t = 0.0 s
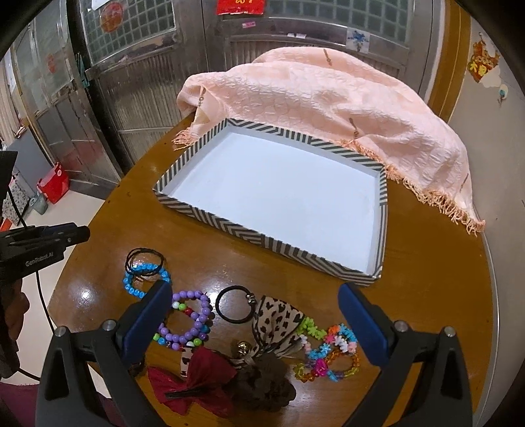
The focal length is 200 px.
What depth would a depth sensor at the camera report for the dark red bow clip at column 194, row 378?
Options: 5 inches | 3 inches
5 inches
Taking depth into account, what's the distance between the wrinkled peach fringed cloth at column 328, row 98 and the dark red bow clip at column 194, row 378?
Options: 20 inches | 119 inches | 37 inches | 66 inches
20 inches
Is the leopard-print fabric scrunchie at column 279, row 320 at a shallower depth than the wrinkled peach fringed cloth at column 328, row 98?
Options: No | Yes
Yes
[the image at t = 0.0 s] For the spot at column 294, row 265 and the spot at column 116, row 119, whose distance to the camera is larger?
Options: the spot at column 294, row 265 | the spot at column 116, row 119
the spot at column 116, row 119
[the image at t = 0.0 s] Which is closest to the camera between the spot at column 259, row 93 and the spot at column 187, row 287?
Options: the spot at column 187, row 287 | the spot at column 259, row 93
the spot at column 187, row 287
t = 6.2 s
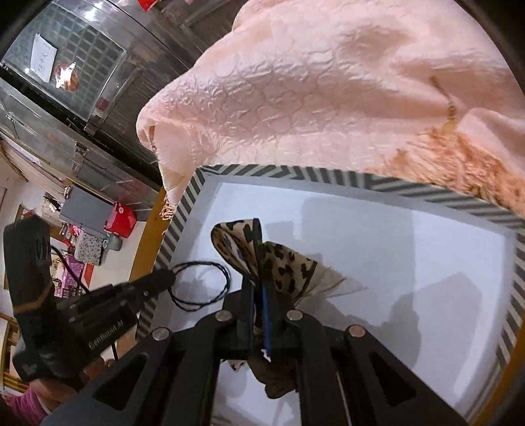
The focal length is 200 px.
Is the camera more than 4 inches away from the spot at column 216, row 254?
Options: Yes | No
Yes
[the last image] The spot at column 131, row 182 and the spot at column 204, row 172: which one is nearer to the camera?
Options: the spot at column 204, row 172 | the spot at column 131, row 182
the spot at column 204, row 172
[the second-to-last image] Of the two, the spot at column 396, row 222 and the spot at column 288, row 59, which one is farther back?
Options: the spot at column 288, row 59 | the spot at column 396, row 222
the spot at column 288, row 59
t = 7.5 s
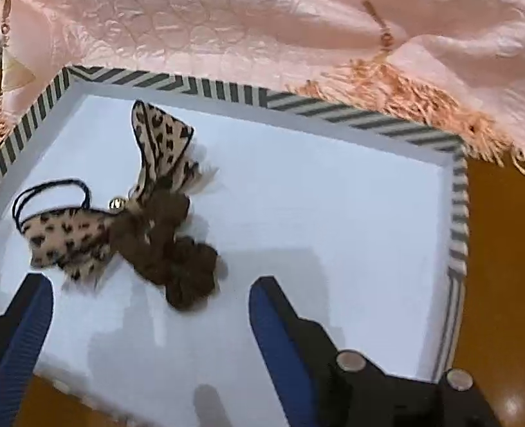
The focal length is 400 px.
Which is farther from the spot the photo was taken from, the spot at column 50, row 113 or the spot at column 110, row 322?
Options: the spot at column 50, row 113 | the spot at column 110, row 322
the spot at column 50, row 113
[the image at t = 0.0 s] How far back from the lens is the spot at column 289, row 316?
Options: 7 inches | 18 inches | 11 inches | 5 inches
7 inches
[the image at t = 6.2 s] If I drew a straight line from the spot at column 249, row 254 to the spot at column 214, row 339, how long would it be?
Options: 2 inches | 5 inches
2 inches
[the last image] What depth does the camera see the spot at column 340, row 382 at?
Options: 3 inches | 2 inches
3 inches
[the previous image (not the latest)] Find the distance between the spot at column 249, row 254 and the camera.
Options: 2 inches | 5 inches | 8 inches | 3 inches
5 inches
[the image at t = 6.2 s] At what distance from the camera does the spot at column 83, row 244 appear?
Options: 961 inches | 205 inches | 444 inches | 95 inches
95 inches
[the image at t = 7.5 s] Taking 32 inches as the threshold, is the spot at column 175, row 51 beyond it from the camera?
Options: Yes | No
No
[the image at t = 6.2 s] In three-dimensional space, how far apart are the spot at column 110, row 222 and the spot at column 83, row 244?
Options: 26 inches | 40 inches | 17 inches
40 inches
